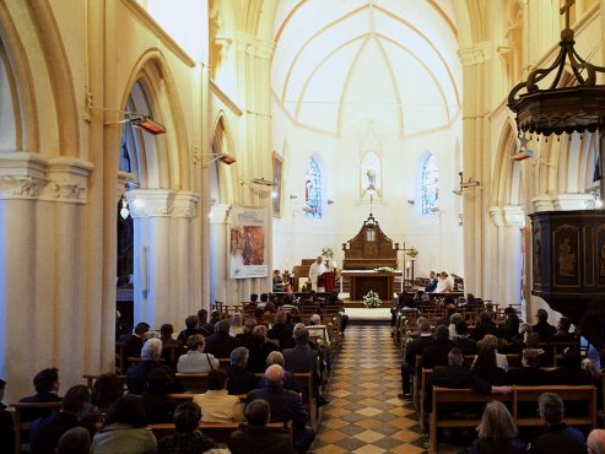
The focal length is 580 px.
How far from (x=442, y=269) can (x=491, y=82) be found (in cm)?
1161

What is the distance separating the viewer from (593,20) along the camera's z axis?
9.25 metres

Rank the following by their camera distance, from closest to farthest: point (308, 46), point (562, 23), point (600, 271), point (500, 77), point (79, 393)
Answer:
point (79, 393) → point (600, 271) → point (562, 23) → point (500, 77) → point (308, 46)

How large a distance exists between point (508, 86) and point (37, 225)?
1296 centimetres

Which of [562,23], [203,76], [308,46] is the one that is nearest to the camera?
[562,23]

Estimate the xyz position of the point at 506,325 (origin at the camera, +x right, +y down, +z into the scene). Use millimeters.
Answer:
(3583, 1746, 9688)

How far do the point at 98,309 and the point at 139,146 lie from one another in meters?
4.84

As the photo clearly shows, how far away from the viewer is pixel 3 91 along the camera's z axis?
7835mm

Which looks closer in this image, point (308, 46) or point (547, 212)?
point (547, 212)

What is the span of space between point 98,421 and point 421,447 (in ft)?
11.1

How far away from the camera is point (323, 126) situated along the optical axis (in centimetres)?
2930

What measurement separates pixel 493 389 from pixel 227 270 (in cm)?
1166

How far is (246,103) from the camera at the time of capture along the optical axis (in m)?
19.1

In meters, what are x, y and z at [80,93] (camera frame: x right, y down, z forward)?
(-2.91, -1.80, 8.41)

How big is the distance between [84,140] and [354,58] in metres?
21.6

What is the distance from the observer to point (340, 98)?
2913 centimetres

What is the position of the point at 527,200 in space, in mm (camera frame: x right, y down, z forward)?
(5037, -592, 12246)

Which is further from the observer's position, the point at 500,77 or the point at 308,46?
the point at 308,46

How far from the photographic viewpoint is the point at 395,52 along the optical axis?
27.6 meters

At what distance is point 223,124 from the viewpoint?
17.2m

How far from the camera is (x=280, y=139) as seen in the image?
2610 cm

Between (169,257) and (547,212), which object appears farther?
(169,257)

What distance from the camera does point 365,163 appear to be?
2955cm
